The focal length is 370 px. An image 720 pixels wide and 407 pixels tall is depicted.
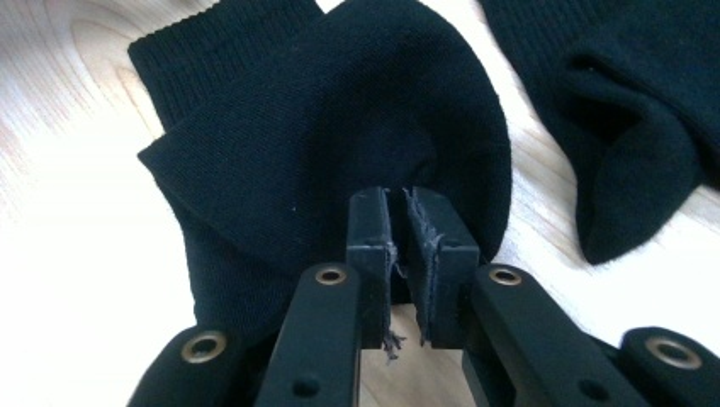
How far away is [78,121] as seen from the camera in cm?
14.3

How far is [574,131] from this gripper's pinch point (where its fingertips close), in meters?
0.069

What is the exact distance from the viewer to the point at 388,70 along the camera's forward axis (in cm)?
9.0

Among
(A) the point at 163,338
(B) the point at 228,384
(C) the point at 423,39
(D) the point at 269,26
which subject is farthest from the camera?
(D) the point at 269,26

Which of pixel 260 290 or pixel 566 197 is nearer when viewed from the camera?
pixel 260 290

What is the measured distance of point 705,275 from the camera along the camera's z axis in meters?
0.103

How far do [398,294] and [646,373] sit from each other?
5.1cm

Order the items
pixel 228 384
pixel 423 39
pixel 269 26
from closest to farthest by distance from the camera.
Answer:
pixel 228 384 → pixel 423 39 → pixel 269 26

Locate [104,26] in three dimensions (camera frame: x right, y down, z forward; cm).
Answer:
(-11.1, -7.7, 15.9)

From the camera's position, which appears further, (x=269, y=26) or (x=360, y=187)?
(x=269, y=26)

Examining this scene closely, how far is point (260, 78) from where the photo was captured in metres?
0.097

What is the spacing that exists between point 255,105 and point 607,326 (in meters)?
0.111

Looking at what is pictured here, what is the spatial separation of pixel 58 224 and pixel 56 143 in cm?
3.5

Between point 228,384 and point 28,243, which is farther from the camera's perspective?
point 28,243

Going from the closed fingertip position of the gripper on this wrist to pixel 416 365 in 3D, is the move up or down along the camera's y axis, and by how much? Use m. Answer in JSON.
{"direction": "down", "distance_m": 0.039}

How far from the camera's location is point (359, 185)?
98mm

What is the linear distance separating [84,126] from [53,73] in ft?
0.110

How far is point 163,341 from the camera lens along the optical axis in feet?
0.364

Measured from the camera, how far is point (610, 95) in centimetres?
11.6

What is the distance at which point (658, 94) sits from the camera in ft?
0.368

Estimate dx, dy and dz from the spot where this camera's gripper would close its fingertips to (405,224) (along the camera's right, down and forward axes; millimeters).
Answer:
(2, -1, -21)

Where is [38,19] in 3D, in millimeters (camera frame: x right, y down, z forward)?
(-143, -82, 164)

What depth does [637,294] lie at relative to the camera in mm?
102

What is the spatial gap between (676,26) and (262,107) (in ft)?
0.458

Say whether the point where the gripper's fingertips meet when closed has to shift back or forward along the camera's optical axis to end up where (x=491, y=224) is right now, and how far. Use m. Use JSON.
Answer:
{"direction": "back", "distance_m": 0.019}

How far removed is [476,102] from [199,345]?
3.07 inches

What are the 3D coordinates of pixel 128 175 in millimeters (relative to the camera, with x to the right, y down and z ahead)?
(-83, -10, 132)
